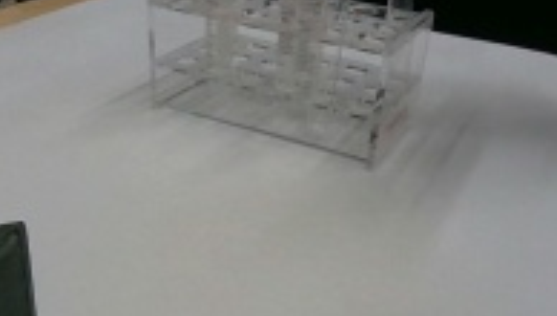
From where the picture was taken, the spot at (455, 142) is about 16 inches away.
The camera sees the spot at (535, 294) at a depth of 11 inches.
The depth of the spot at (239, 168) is 14 inches.
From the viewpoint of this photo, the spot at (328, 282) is 10 inches away.
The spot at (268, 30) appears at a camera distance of 14 inches.
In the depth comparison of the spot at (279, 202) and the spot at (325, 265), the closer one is the spot at (325, 265).
